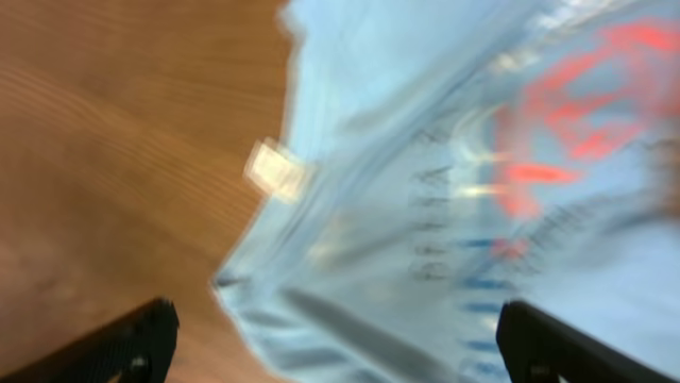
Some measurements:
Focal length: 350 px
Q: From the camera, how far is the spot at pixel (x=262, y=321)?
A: 247 millimeters
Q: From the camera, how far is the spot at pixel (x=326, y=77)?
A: 227 millimeters
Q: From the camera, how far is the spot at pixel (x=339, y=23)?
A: 222 millimeters
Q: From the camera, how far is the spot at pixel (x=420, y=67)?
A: 210 millimeters
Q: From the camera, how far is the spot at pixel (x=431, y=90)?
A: 208 millimeters
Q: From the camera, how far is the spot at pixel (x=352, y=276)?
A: 229 millimeters
